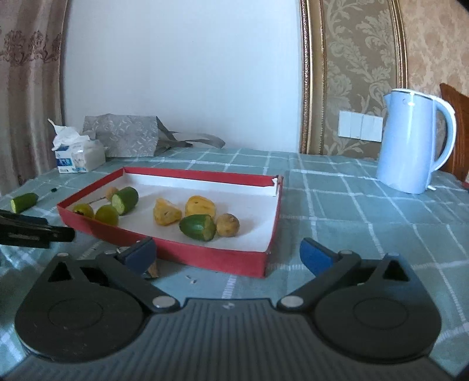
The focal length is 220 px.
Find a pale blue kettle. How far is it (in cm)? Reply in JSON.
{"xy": [407, 163], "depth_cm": 36.4}
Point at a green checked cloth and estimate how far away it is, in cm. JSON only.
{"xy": [334, 201], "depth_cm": 34.8}
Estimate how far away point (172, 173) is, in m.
0.399
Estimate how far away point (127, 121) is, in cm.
57.3
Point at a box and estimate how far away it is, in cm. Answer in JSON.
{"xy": [251, 197], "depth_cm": 35.5}
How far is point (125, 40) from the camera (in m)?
0.767
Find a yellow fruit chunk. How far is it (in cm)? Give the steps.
Pixel: (166, 213)
Opposite edges: (163, 225), (170, 202)
Span in the image = sqrt((170 - 163)**2 + (225 - 202)**2) = 24 px
Real span ~ 3.2 cm
Distance = focal length * real span / span in the image = 220 * 3.2 / 24 = 29.3 cm
